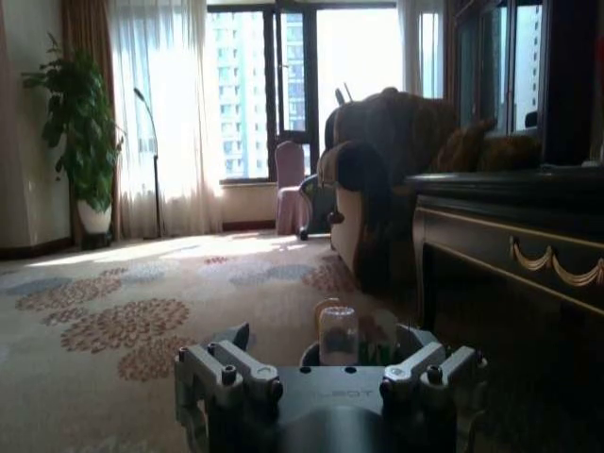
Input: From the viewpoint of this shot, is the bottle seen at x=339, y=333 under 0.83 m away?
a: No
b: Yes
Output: b
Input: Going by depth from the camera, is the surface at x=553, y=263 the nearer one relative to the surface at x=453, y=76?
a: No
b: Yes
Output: b
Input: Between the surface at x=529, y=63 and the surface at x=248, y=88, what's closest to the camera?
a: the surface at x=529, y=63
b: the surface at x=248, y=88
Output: a
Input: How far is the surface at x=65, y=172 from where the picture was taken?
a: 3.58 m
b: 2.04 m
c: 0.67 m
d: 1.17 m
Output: a
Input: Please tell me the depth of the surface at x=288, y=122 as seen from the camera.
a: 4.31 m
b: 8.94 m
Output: a
